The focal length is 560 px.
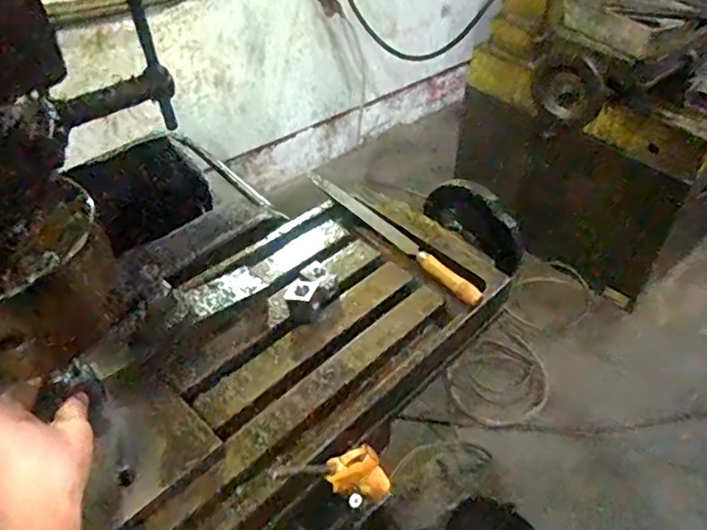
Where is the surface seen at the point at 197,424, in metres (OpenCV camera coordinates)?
(-0.124, 0.128, 0.470)

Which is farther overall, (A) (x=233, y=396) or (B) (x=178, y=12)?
(B) (x=178, y=12)

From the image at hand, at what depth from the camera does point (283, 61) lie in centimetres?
180.3

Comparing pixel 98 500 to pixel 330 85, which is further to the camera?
pixel 330 85

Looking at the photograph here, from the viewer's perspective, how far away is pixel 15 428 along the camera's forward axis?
39.2cm

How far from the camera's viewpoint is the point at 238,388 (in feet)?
1.661

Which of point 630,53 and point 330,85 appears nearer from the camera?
point 630,53

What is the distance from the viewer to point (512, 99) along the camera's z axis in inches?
65.09

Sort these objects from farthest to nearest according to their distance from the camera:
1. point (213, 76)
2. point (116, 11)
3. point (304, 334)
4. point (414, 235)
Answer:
point (213, 76) → point (116, 11) → point (414, 235) → point (304, 334)

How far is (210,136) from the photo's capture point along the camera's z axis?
5.916 feet

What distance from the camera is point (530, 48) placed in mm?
1573

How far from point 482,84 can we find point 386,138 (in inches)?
30.98

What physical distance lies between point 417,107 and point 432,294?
2051mm

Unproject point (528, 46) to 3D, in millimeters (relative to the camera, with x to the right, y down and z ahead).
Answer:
(509, -635, 1577)

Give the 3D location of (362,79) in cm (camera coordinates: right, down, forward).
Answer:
(3.6, -71.0, 213.1)

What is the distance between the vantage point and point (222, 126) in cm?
183.7

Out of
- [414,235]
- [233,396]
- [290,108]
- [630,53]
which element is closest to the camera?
[233,396]

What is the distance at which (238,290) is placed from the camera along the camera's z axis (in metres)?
0.538

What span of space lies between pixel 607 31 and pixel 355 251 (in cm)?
80.8

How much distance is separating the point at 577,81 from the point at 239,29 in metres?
1.023

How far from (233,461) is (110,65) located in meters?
1.347

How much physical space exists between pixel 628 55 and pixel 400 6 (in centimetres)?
112.0

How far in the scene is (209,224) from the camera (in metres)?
0.635
